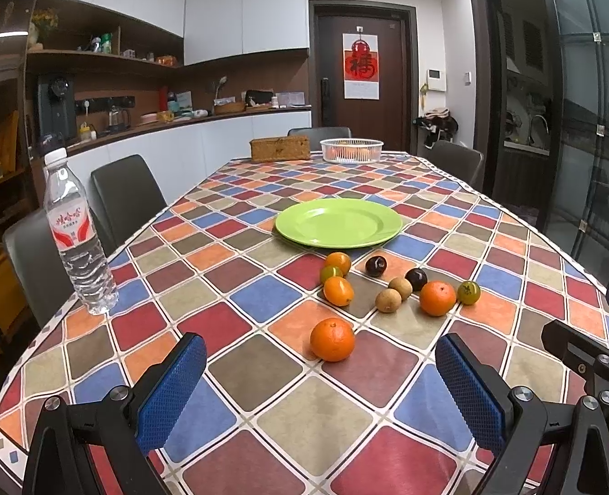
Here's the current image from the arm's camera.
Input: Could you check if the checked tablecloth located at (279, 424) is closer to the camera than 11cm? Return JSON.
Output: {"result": false}
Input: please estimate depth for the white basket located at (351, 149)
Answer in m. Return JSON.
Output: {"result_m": 1.014}
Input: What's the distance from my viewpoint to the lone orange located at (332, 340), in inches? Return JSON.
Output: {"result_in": 8.9}
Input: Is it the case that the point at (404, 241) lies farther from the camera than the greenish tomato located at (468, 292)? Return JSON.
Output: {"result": true}
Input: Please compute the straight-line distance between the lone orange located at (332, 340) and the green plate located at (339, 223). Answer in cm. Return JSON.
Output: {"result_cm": 30.9}
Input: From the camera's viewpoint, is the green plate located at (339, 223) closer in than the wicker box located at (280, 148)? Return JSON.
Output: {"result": true}
